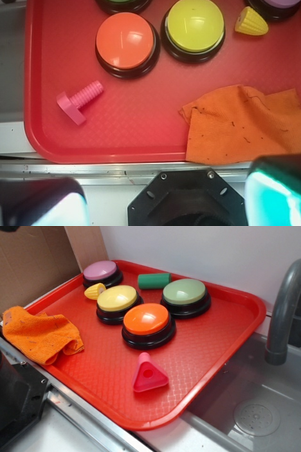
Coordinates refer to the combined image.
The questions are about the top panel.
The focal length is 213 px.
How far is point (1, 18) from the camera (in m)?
0.294
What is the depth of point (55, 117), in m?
0.283
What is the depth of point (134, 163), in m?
0.277
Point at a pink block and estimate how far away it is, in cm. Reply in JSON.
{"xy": [78, 100], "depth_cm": 26.0}
